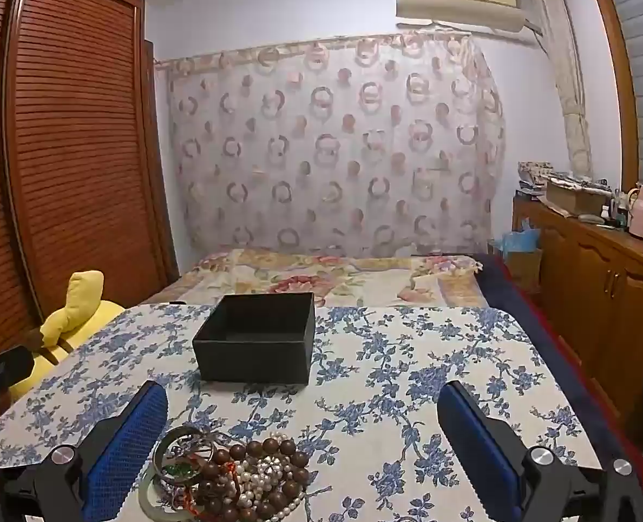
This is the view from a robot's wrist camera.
pixel (417, 213) or pixel (323, 383) farther away: Pixel (417, 213).
pixel (213, 451) depth estimate: 23.7 centimeters.
more distant of pixel (231, 184) / pixel (335, 260): Pixel (231, 184).
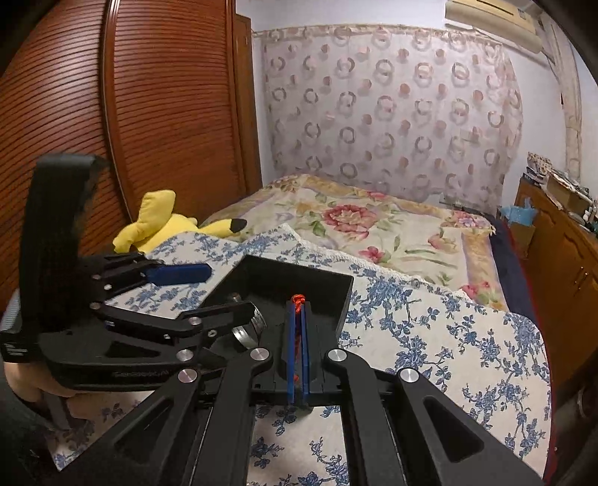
pixel (393, 137) or pixel (271, 161) farther away: Pixel (271, 161).
pixel (199, 427) depth estimate: 5.3 centimeters.
more distant of pixel (324, 201) / pixel (198, 190): Pixel (324, 201).
